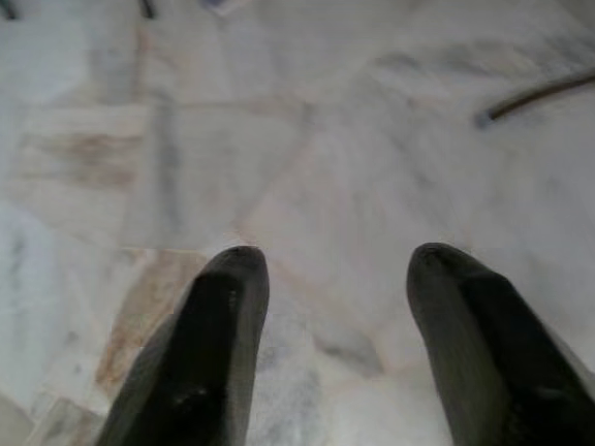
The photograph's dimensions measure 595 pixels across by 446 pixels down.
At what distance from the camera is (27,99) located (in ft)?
3.36

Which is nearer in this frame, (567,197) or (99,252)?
(567,197)

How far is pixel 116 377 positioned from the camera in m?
0.77

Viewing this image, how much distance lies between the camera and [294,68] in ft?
2.88

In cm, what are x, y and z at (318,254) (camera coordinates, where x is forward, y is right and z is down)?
(74.6, 3.8, 5.7)

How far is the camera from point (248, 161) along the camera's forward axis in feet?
2.77

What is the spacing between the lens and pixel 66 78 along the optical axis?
1012mm

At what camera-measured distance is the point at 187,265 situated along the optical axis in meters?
0.81

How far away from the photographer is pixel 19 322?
0.87 m

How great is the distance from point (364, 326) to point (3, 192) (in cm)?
85.7

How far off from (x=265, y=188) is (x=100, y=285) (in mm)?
381

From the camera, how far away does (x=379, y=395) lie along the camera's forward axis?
0.64 metres

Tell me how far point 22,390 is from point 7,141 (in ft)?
1.86

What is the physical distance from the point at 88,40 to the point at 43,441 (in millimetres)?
881

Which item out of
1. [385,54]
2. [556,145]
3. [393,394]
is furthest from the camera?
[385,54]

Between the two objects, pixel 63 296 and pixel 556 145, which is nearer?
pixel 556 145

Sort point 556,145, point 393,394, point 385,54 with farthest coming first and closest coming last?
point 385,54 → point 556,145 → point 393,394

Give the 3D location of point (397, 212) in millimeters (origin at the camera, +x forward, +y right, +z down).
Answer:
(740, 177, -19)

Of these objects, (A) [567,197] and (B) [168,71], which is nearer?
(A) [567,197]

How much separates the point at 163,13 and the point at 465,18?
673mm

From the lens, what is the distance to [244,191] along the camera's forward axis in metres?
0.83

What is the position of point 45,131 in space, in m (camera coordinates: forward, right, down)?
(0.981, -0.578, -0.210)

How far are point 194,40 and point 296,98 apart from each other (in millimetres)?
291
